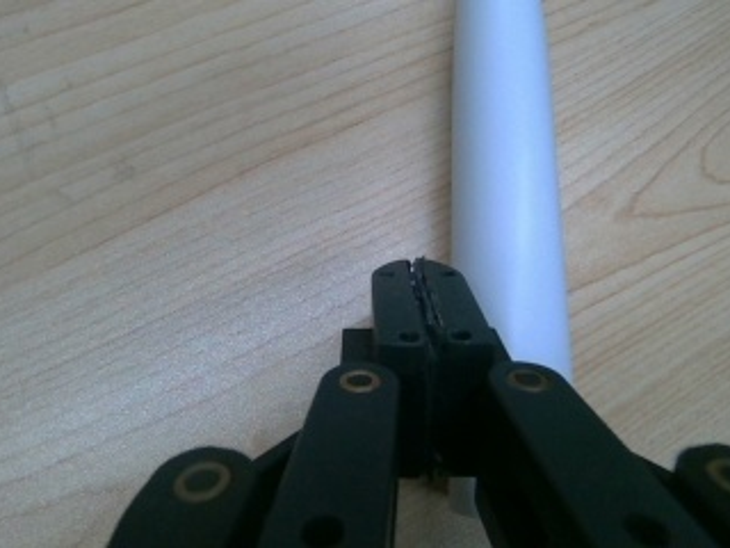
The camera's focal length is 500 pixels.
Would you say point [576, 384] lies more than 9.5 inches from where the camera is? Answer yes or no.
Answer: no
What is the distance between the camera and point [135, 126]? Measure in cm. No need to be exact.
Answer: 13 centimetres
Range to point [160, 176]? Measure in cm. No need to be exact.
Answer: 13 centimetres
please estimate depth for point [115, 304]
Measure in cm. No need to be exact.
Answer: 12 centimetres
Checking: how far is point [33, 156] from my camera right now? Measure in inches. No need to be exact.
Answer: 5 inches
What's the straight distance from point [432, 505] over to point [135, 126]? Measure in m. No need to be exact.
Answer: 0.12 metres
